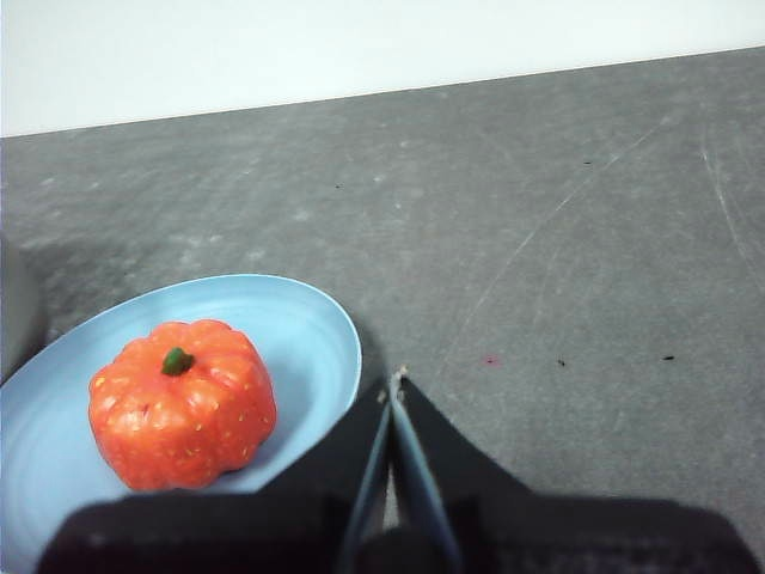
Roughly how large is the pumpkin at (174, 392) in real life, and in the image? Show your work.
Real span ≈ 7.6 cm
Endpoints: (145, 336), (217, 476)
Span in pixels = √((217 − 145)² + (476 − 336)²) = 157 px
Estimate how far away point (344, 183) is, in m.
0.512
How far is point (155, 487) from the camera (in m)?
0.233
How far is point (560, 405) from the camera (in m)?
0.262
